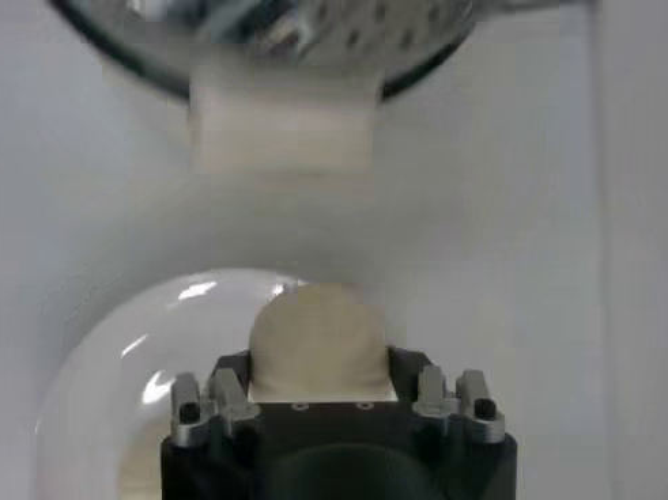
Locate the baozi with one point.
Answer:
(316,337)

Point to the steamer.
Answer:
(272, 34)

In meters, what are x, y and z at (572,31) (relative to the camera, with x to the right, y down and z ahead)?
(0.237, -0.218, 0.467)

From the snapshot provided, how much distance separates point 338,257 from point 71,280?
0.228 meters

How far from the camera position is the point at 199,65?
18.6 cm

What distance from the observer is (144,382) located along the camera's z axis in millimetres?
359

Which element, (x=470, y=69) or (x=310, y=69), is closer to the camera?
(x=310, y=69)

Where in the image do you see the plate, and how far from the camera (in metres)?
(106, 367), 0.345 metres

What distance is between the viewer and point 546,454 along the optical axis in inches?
17.99

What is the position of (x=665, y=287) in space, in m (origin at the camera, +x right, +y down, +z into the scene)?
(0.341, 0.039, 0.483)

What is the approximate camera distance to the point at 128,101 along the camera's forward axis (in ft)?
1.210

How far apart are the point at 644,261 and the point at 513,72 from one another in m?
0.235

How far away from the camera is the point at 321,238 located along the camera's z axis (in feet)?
1.331

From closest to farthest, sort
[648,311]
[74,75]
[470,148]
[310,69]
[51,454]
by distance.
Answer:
1. [310,69]
2. [51,454]
3. [74,75]
4. [470,148]
5. [648,311]

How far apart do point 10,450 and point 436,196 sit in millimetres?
428

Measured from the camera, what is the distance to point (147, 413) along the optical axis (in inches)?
14.21

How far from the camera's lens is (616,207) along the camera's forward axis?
18.52 inches

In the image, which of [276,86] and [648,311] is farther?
[648,311]

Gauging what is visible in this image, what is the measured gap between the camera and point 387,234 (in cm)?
42.0

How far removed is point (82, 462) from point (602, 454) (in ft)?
1.629
